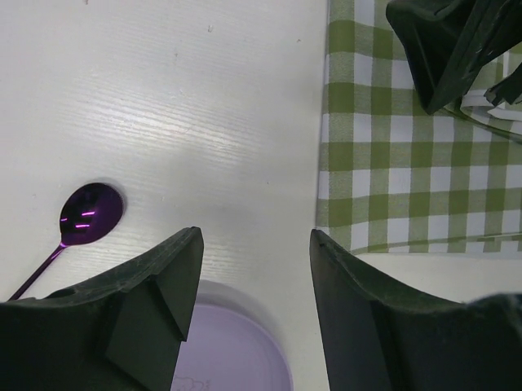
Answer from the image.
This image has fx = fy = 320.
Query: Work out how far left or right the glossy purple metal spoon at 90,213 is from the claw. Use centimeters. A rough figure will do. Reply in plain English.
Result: In the left-right direction, the glossy purple metal spoon at 90,213 is displaced from the claw by 12 centimeters to the left.
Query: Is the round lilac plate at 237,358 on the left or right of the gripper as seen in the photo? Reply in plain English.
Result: To center on the round lilac plate at 237,358, the arm must translate left.
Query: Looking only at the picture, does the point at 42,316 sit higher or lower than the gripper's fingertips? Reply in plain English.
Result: In the picture, the point at 42,316 appears lower than the gripper's fingertips.
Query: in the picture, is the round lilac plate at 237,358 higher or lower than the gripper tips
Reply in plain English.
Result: In the picture, the round lilac plate at 237,358 appears lower than the gripper tips.
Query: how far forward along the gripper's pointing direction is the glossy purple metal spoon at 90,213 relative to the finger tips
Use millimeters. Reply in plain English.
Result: Along the tool axis, the glossy purple metal spoon at 90,213 sits beyond the tool tip by 58 millimeters.
